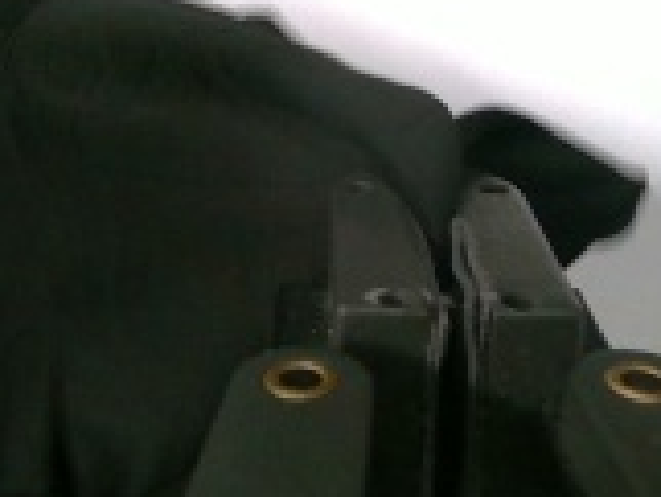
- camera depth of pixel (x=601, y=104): 22.5 cm
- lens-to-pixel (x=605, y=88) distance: 22.7 cm
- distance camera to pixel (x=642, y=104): 22.1 cm
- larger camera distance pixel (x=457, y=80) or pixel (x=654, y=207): pixel (x=457, y=80)
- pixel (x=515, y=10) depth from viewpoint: 24.9 cm
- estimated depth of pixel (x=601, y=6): 23.8 cm
